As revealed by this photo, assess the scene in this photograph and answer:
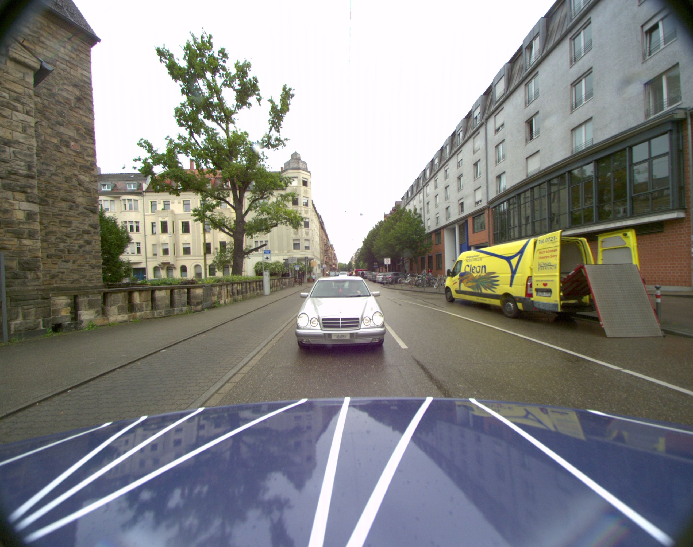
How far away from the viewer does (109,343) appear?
585cm

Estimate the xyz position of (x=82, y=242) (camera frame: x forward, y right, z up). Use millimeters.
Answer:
(8987, -9810, 1262)

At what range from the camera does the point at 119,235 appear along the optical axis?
13.6 m

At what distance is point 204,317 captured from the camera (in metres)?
9.24

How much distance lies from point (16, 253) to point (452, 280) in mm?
14051

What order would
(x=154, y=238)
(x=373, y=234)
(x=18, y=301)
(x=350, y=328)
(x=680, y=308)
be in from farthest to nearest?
(x=373, y=234) > (x=154, y=238) > (x=680, y=308) > (x=18, y=301) > (x=350, y=328)

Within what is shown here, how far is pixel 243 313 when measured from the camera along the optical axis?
1029 centimetres

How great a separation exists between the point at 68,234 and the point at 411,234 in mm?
33692

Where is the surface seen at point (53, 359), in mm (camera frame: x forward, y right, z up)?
(4780, -5791, -1633)

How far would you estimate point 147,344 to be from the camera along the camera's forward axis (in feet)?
18.8

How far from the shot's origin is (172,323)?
831cm

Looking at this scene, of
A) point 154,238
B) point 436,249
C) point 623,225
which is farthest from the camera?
point 154,238

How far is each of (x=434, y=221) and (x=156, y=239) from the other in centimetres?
4494

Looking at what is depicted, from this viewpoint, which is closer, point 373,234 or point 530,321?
point 530,321

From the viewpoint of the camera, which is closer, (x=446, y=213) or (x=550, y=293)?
(x=550, y=293)

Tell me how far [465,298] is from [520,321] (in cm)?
303

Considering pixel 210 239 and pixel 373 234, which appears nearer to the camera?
pixel 210 239

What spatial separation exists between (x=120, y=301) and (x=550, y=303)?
39.5 feet

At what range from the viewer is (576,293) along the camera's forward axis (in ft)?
21.4

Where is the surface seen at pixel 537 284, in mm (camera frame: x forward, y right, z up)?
(6593, 5147, -230)

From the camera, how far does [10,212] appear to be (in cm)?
564

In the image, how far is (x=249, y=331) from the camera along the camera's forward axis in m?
7.17

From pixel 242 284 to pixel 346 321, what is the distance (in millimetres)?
11223
